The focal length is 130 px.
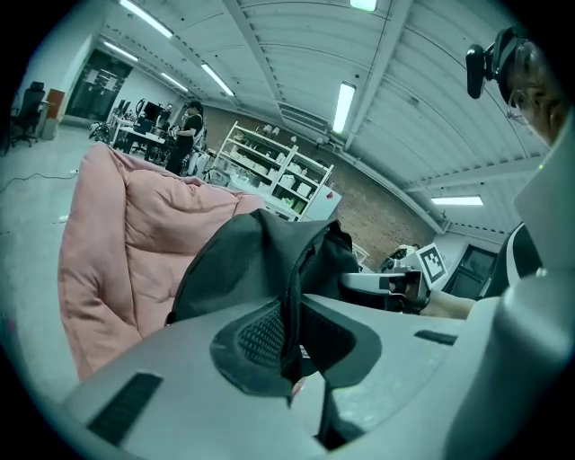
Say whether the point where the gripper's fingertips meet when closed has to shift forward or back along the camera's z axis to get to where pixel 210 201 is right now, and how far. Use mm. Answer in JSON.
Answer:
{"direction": "forward", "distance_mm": 307}

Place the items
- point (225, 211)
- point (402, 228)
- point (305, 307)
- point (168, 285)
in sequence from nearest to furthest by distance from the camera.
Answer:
point (305, 307), point (168, 285), point (225, 211), point (402, 228)

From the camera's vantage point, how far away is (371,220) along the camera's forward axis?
11.676ft

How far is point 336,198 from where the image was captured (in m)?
3.134

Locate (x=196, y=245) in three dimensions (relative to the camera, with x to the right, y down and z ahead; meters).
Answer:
(-0.315, 0.056, 0.404)

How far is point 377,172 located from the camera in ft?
9.952

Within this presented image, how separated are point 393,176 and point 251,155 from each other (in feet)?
13.157

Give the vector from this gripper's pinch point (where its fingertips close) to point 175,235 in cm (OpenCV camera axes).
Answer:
(-34.6, -3.3, 22.3)

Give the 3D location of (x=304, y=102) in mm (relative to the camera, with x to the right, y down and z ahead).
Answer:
(327, -2861, 2402)

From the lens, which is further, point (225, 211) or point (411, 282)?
point (225, 211)

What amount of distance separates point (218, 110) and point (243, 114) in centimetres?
119.3

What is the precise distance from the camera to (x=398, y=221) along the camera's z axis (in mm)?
3396

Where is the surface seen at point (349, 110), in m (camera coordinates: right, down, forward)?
(0.939, -1.888, 1.633)

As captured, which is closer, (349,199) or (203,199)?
(203,199)

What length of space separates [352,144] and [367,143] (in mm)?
452

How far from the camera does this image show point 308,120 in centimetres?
279.4

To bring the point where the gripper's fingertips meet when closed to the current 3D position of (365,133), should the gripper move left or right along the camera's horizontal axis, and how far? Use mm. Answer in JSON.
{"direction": "right", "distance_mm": 1618}

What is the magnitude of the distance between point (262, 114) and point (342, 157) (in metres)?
2.864

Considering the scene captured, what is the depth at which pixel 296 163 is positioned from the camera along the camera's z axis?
3.350 meters

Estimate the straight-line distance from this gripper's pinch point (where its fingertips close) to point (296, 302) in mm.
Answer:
14

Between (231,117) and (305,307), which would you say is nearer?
(305,307)

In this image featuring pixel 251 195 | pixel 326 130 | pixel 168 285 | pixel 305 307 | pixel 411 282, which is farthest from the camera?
pixel 326 130

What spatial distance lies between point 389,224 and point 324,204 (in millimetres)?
2148

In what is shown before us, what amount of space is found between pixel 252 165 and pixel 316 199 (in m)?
1.943

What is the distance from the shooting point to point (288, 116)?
2946 mm

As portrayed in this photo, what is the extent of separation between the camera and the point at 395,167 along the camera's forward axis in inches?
105.75

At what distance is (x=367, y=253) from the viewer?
3666 mm
